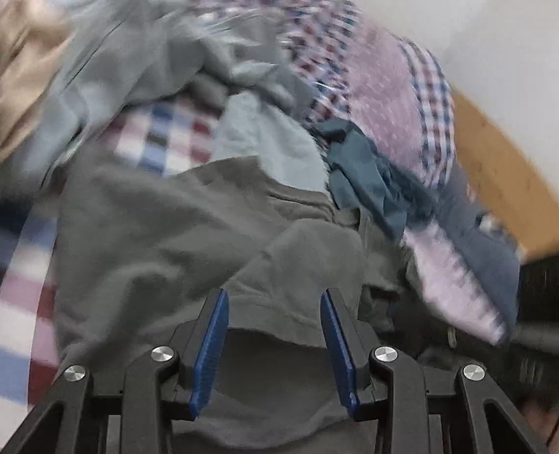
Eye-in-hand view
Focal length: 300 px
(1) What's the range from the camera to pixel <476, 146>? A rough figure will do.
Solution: approx. 1019mm
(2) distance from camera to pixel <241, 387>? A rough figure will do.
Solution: approx. 141mm
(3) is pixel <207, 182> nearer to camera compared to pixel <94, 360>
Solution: no
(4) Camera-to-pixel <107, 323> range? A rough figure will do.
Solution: approx. 117mm
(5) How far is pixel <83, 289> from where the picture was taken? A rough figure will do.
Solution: approx. 120mm
